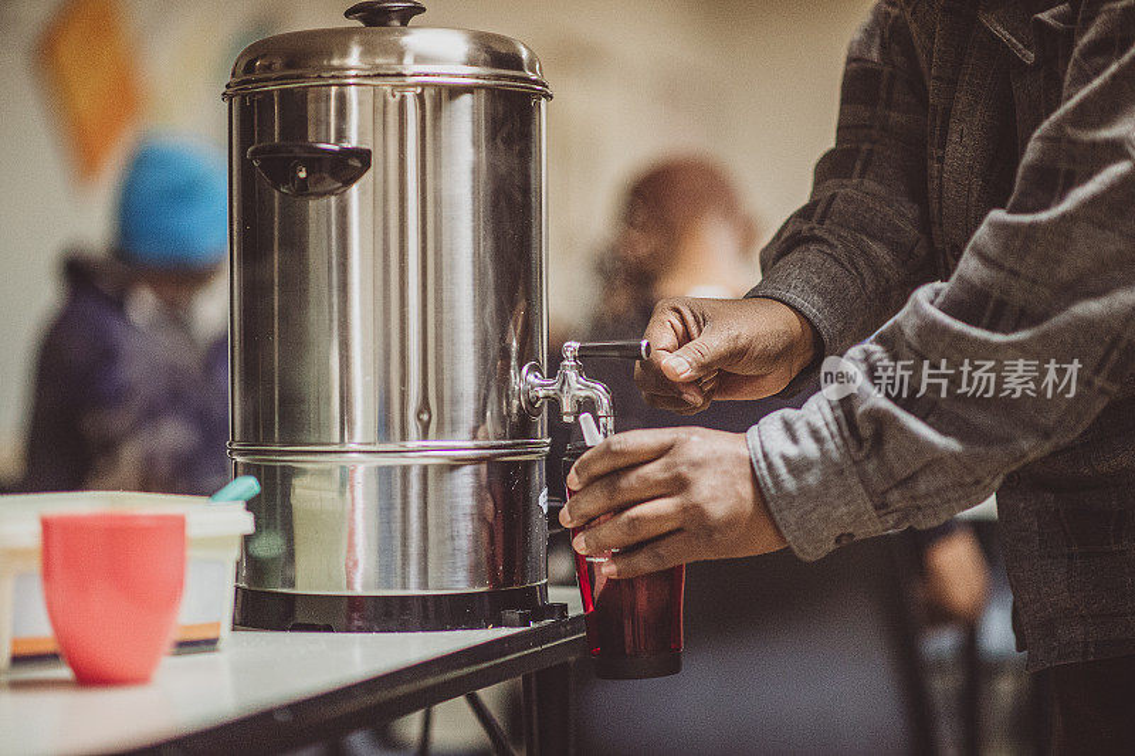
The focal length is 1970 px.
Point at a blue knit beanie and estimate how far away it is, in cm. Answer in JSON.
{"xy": [175, 206], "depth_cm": 324.0}
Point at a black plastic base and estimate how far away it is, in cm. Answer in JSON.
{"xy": [385, 609], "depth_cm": 153.0}
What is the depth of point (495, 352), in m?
1.574
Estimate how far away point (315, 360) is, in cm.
154.4
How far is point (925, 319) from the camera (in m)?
1.410
